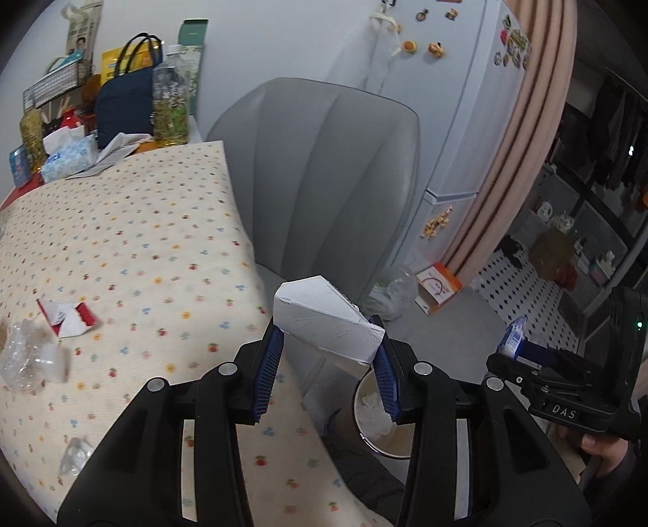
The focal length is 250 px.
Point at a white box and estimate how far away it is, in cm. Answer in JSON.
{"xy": [328, 326], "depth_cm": 10.6}
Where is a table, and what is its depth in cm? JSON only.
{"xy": [134, 243], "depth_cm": 21.5}
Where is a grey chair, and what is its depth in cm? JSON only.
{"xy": [324, 170], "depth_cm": 46.9}
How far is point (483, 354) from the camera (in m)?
1.05
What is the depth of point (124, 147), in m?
0.39
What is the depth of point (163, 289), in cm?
18.7
